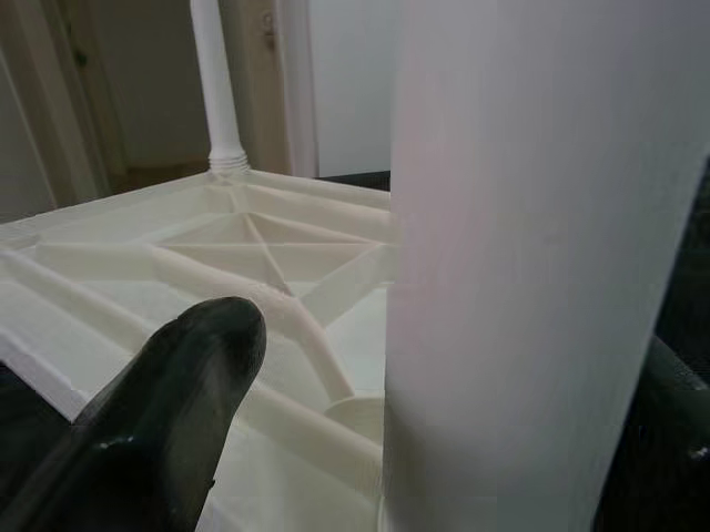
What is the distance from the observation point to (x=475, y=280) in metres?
0.060

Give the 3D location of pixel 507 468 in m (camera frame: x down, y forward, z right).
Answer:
(0.029, 0.065, 0.021)

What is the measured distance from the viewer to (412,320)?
2.60 inches

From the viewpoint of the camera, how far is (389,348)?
72 mm

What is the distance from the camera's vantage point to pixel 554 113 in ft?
0.171

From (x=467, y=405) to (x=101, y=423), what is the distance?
0.050 meters

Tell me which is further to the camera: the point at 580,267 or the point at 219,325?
the point at 219,325

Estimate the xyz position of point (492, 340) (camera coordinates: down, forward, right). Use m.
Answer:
(0.010, 0.060, 0.018)

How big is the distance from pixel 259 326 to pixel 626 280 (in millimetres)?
64

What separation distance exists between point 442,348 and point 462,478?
0.021 metres

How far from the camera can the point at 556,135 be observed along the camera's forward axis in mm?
52

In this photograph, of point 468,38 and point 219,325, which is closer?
point 468,38

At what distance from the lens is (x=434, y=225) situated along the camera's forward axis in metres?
0.061

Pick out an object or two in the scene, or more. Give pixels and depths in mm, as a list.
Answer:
- leg (521, 255): 57 mm

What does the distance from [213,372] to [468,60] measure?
0.060 m

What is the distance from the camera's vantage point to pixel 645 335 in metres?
0.060

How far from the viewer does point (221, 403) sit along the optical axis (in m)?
0.080
